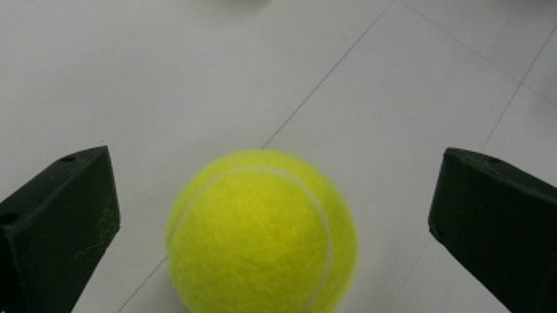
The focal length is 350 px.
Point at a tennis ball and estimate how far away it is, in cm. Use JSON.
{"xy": [262, 233], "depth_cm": 9.6}
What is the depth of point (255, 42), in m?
0.195
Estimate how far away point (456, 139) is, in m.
0.192
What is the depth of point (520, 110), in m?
0.205
